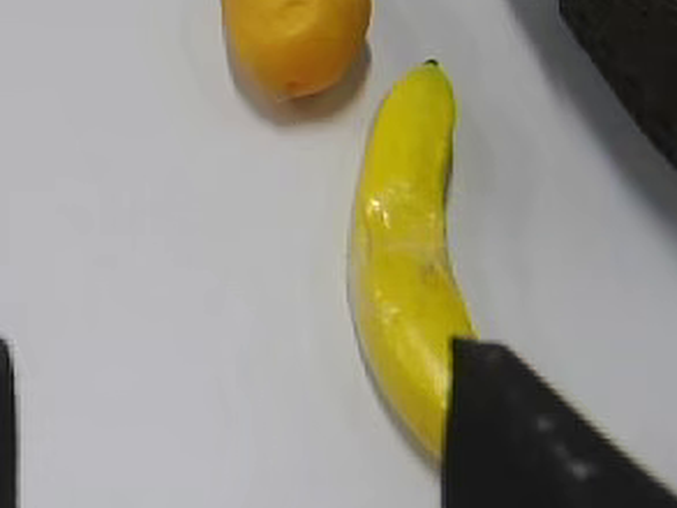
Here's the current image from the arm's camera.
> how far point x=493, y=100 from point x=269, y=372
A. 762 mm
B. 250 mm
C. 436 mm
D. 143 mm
D
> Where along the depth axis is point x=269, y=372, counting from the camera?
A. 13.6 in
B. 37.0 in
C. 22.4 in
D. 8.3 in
A
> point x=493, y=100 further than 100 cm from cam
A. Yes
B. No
B
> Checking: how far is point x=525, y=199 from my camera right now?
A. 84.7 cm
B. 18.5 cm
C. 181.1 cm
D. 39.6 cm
D
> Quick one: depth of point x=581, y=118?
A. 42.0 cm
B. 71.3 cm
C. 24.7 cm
A
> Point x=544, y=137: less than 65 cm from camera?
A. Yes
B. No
A
